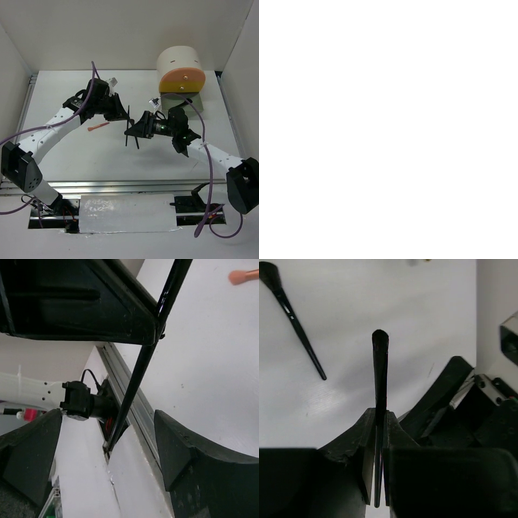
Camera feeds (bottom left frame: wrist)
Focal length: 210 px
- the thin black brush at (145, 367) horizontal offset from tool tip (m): right by 0.023
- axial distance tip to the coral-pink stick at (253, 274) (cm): 23.1
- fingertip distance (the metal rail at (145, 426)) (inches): 12.8
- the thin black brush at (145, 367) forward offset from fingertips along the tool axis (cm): 0.5
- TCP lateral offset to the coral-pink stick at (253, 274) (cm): right by 19.9
